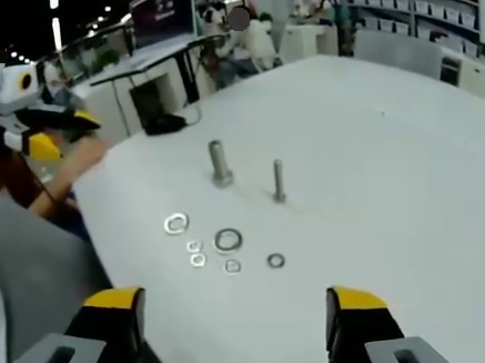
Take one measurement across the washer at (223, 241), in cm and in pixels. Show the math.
True span ~ 3.5 cm
Edge pixels: (213, 241), (242, 241)
Span in the image = 242 - 213 = 29 px
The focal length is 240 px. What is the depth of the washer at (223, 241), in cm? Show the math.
Distance from the camera = focal length * true span / span in the image = 240 * 3.5 / 29 = 29.0 cm
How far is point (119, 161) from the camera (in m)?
0.491
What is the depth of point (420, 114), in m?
0.414
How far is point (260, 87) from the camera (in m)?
0.688
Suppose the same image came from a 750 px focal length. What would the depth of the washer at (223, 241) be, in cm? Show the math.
Distance from the camera = focal length * true span / span in the image = 750 * 3.5 / 29 = 90.5 cm
